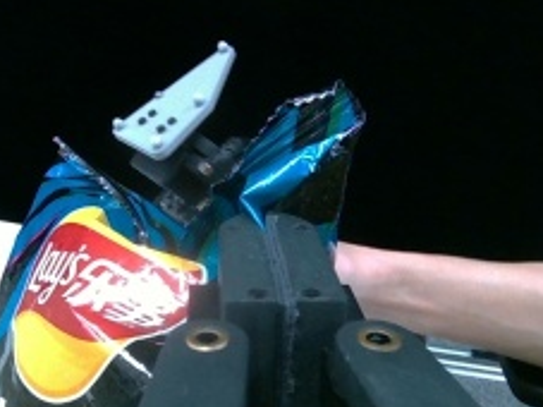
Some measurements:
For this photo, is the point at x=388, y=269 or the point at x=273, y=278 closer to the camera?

point at x=273, y=278

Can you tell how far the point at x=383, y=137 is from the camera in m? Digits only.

1.272

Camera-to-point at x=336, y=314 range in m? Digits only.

0.085

